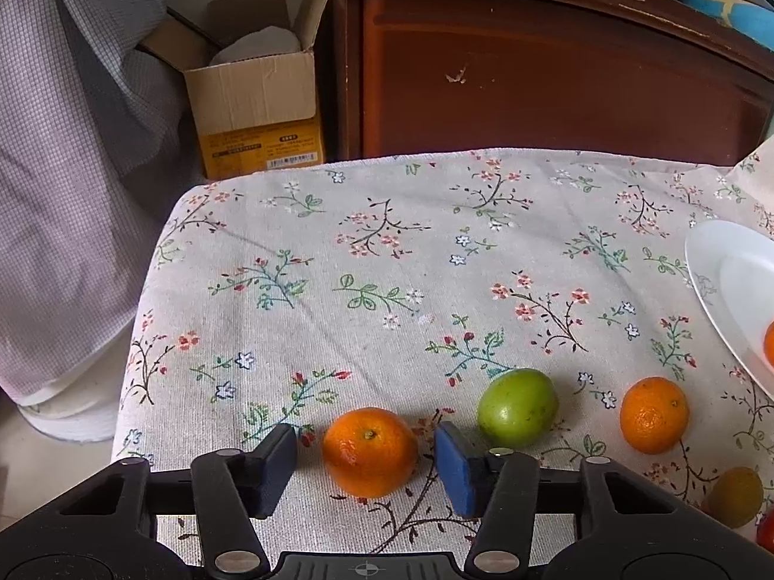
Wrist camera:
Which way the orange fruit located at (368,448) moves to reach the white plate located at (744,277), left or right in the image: right.
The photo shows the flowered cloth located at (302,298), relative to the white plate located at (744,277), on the left.
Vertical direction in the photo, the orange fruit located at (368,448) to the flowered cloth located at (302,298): up.
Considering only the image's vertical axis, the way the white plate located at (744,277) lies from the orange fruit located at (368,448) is up.
